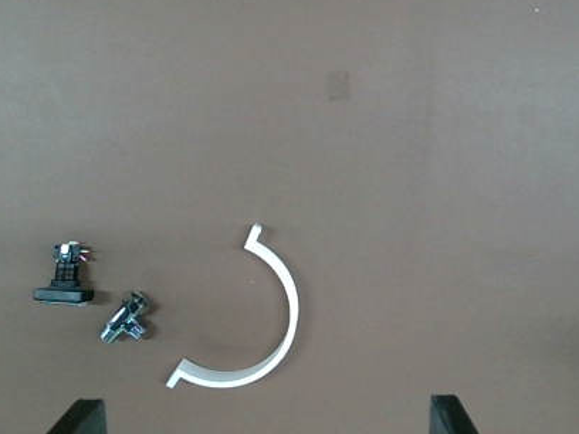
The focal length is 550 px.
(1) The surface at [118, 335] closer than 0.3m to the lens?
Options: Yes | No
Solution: No
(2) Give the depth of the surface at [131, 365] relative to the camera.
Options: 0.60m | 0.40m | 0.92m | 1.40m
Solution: 0.60m
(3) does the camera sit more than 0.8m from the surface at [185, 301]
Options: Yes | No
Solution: No
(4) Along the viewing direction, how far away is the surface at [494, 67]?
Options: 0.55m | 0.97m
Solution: 0.55m
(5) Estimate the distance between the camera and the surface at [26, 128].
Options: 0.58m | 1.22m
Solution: 0.58m
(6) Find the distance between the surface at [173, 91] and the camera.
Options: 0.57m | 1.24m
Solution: 0.57m
